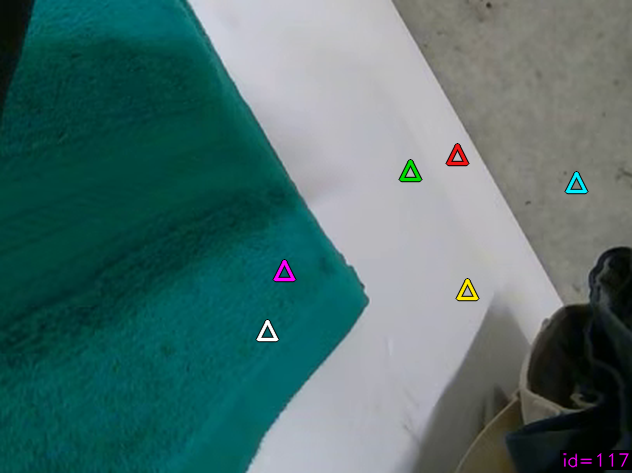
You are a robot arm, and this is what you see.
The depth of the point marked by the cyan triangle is fifty-nine centimetres.
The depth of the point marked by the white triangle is twenty-two centimetres.
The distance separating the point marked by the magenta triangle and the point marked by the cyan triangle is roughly forty-four centimetres.
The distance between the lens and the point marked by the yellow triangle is forty-one centimetres.
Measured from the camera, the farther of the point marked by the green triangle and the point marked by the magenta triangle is the point marked by the green triangle.
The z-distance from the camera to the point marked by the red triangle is fifty-four centimetres.
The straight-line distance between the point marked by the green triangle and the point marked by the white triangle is twenty-three centimetres.
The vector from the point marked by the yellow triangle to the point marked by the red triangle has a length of seventeen centimetres.
